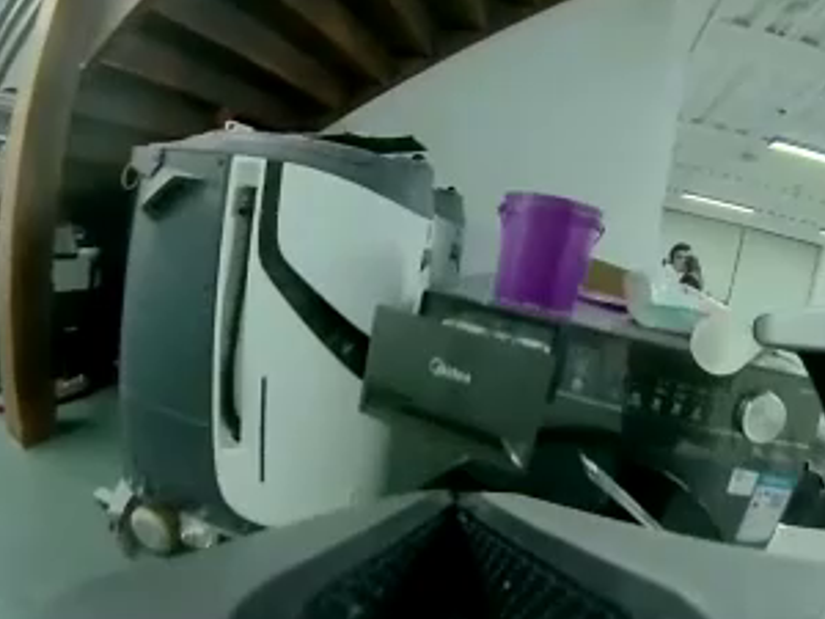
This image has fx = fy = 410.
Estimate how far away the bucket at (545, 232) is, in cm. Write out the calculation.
True span ≈ 13.7 cm
Edge pixels: (502, 244), (589, 260)
Span in the image = √((589 − 502)² + (260 − 244)²) = 88 px
Depth = focal length × true span / span in the image = 410 × 13.7 / 88 = 63.8 cm
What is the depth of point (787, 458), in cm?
45.0
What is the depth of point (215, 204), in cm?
75.7
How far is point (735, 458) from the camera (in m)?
0.464
